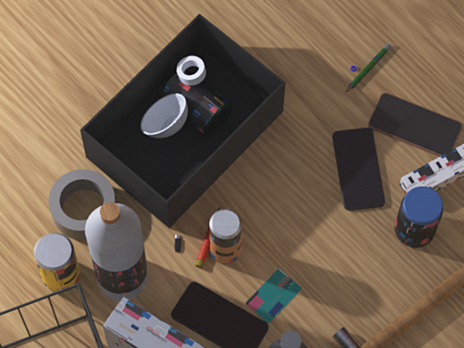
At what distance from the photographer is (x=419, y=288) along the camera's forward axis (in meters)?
2.56

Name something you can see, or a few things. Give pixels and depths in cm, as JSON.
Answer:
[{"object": "phone", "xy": [415, 125], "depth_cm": 266.8}, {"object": "card", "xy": [273, 296], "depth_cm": 255.3}]

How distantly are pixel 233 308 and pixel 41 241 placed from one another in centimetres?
34.5

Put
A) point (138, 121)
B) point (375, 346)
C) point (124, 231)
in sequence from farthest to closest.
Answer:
point (138, 121)
point (375, 346)
point (124, 231)

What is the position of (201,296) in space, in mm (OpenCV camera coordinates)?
(-52, 207, 2545)

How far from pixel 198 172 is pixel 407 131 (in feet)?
1.32

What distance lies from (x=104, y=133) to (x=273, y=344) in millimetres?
540

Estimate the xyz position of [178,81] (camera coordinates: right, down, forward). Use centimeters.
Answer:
(-9.3, -16.1, 262.3)

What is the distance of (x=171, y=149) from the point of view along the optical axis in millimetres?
2653

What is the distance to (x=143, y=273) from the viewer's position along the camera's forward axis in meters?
2.50

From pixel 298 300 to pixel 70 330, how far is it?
1.273 feet

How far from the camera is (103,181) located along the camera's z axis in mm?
2581

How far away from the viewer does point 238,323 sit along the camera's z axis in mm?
2526

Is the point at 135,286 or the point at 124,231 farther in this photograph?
the point at 135,286

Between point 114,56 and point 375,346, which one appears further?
point 114,56

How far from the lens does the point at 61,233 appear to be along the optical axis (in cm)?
259.6

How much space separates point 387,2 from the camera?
2.77 meters

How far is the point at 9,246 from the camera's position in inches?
101.83
